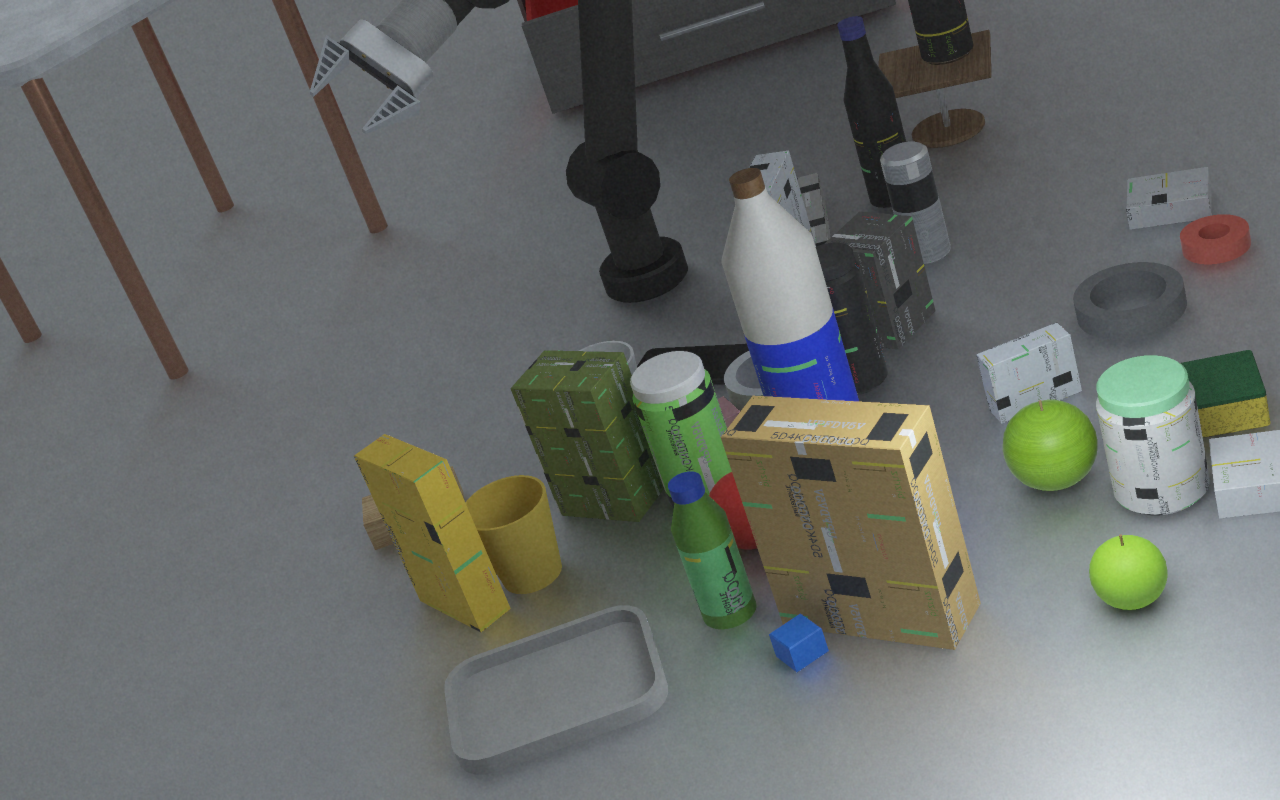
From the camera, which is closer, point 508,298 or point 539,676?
point 539,676

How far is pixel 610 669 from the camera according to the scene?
1630 mm

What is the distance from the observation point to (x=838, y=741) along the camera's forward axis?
1471 millimetres

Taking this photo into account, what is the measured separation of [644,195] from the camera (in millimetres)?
2152

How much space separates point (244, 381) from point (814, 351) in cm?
92.0

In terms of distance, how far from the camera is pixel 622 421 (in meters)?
1.78

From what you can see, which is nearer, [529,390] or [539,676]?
[539,676]

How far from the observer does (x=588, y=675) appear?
163.2cm

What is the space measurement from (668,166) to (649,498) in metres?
0.81

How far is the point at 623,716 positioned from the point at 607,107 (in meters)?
0.82

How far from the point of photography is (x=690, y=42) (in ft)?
9.02

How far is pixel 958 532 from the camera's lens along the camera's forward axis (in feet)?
4.97

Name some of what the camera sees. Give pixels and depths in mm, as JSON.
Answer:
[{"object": "jar", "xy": [1152, 435], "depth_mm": 1536}]

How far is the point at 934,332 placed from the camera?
1.95 metres

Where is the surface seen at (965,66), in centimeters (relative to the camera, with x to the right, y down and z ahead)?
(40.2, -41.2, 226.0)

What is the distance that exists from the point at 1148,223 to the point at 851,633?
68.7cm

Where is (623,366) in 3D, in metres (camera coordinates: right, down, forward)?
(-0.016, -0.033, 1.781)

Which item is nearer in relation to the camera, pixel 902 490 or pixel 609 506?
pixel 902 490
